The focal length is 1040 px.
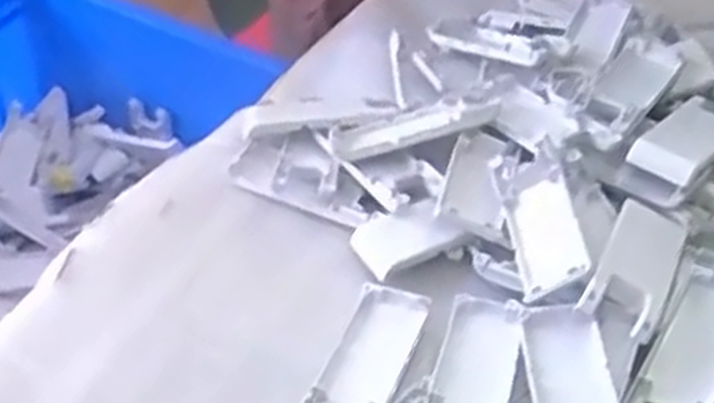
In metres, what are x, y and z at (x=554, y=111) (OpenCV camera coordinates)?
(0.122, -0.055, 0.644)

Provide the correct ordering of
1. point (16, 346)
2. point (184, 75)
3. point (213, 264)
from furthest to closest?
point (184, 75), point (213, 264), point (16, 346)

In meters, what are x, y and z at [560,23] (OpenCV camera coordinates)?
(0.146, -0.128, 0.748)

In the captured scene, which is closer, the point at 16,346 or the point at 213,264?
the point at 16,346

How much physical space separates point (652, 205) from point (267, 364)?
0.238m

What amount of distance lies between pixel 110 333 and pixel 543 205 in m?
0.247

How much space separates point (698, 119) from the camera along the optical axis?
25.75 inches

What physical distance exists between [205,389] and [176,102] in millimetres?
471

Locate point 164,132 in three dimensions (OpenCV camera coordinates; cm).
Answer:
(-17.9, -6.4, 97.0)

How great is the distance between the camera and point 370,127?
2.150 ft

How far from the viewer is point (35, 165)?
3.194ft

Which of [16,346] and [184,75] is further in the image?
[184,75]

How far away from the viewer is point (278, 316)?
0.570 meters

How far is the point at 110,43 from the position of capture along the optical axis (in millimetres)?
950

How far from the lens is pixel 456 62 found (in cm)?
71.6

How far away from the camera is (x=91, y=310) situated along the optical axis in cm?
56.5

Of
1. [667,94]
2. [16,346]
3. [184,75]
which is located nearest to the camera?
[16,346]

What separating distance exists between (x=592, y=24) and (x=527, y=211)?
0.650ft

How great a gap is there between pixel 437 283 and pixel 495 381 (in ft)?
0.249

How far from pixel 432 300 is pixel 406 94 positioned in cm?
18.6

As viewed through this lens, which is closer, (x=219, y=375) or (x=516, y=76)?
(x=219, y=375)

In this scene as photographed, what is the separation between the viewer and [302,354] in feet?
1.799

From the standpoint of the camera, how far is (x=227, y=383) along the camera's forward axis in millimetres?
533
